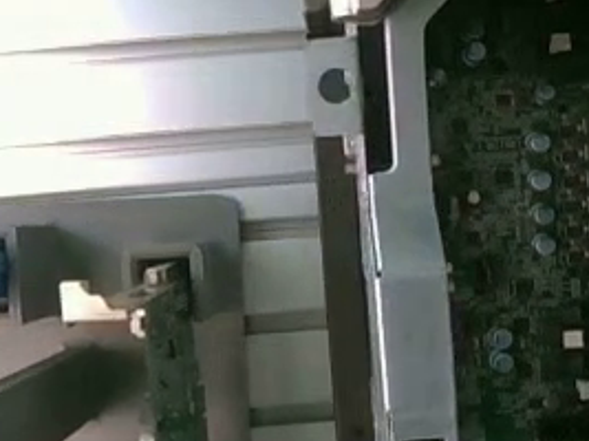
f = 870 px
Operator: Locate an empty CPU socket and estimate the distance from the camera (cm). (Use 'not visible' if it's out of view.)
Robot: not visible
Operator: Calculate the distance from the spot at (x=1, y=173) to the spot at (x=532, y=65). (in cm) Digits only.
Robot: 22.8
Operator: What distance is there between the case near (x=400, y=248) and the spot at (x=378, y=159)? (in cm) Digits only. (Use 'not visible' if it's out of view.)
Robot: 2.5
